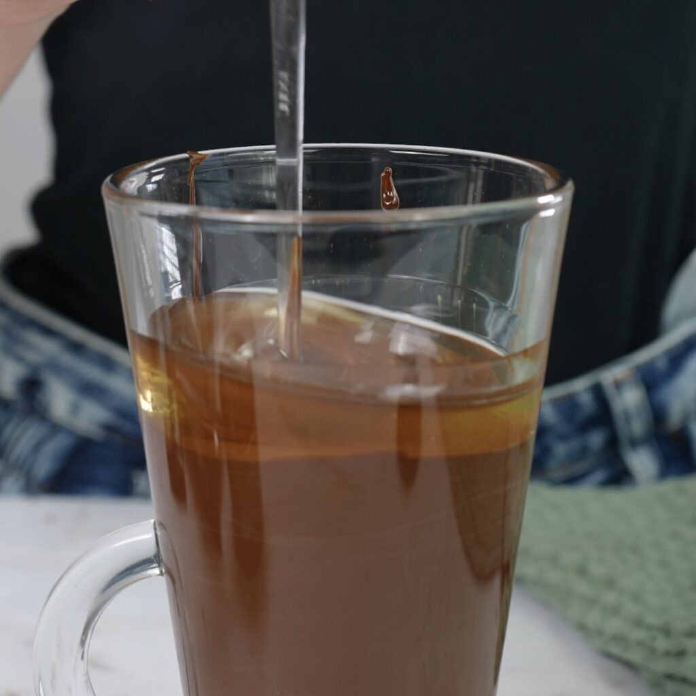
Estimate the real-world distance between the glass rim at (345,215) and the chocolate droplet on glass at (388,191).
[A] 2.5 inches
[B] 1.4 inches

[A] 2.5 inches

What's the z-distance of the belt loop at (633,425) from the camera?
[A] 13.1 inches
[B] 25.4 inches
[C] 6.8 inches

[B] 25.4 inches

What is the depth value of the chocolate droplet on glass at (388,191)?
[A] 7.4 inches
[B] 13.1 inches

[B] 13.1 inches

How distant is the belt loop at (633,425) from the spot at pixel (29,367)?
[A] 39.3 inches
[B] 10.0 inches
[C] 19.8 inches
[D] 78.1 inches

[B] 10.0 inches

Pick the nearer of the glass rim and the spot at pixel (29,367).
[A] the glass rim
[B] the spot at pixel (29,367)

[A] the glass rim

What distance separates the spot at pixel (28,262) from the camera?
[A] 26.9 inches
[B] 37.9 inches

[A] 26.9 inches

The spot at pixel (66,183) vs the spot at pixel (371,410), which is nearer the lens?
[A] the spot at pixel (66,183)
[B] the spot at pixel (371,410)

[B] the spot at pixel (371,410)

